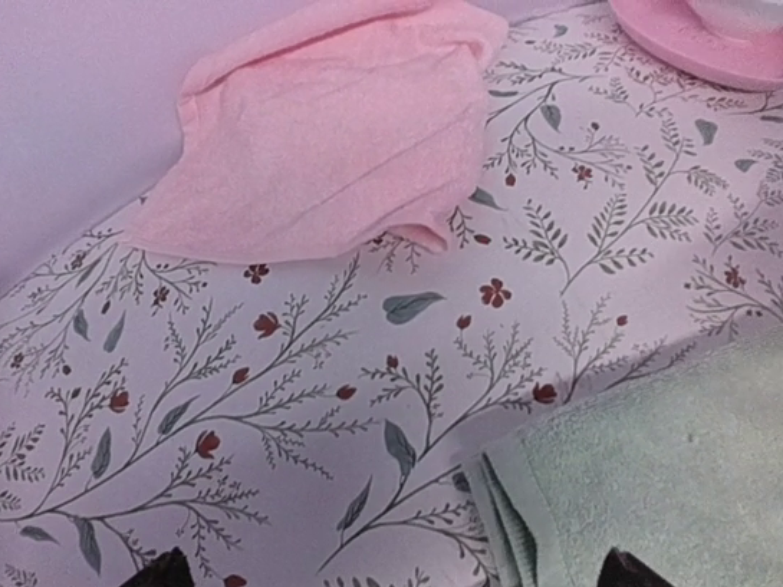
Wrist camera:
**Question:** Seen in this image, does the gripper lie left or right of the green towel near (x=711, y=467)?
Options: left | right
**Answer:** left

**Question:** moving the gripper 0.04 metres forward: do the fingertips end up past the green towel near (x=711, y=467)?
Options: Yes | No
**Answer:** No

